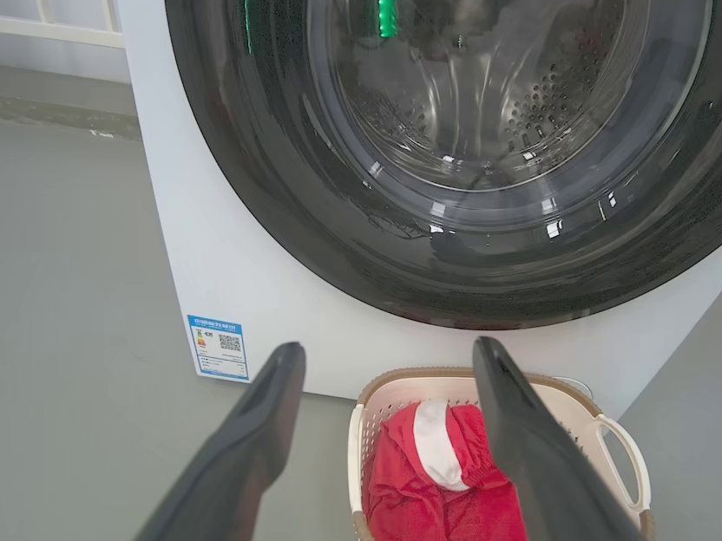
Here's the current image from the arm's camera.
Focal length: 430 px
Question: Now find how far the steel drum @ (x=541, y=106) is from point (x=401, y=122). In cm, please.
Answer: 11.4

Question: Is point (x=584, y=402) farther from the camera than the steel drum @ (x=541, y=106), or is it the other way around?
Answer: point (x=584, y=402)

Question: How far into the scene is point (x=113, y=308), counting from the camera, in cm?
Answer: 68.9

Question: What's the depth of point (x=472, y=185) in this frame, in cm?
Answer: 37.6

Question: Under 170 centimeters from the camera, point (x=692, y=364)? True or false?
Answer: true

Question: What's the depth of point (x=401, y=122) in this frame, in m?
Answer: 0.360

